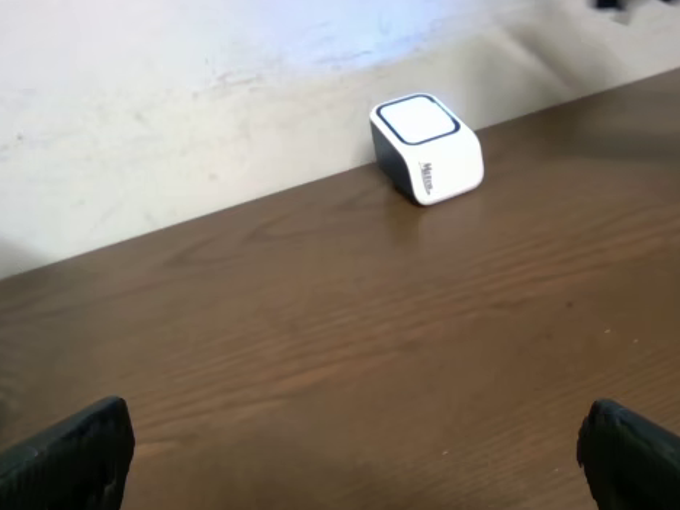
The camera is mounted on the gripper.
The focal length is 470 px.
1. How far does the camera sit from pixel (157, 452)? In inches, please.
11.7 inches
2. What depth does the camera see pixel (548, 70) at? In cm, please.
64.8 centimeters
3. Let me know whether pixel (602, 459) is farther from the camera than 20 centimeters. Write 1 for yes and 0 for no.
0
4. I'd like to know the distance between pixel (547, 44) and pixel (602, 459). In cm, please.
67.6 centimeters
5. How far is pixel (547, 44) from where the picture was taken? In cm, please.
63.1 centimeters
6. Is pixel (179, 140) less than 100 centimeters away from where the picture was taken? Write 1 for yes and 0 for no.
1
